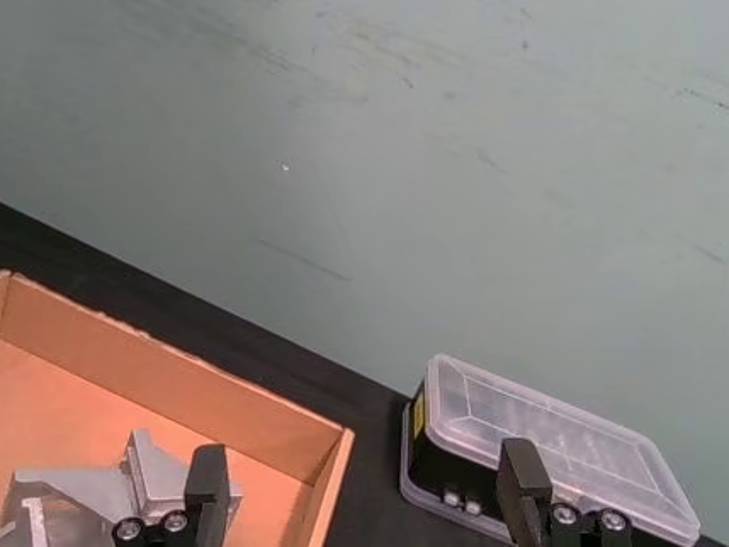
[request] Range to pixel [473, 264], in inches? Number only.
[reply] 27.9
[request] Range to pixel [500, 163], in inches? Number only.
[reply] 26.4
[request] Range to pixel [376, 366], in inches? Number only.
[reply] 30.3
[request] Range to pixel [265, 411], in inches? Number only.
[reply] 13.3
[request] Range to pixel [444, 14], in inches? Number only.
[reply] 25.1
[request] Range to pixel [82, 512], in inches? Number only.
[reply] 9.4
